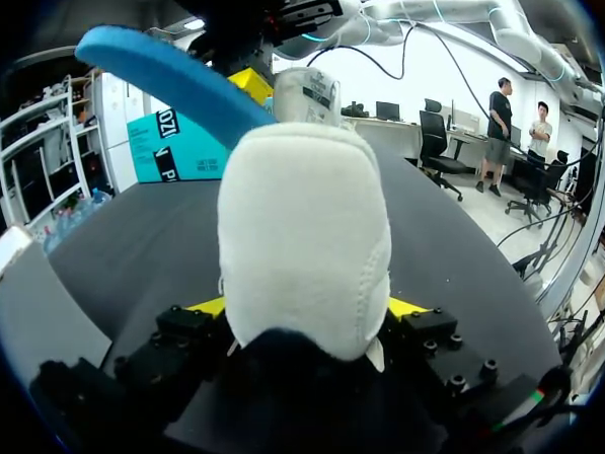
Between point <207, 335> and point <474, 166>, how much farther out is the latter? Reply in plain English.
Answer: Something like 273.6 centimetres.
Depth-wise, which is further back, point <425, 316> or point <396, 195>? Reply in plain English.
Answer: Point <396, 195>, I'd say.
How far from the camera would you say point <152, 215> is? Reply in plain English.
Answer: About 26.9 centimetres from the camera.
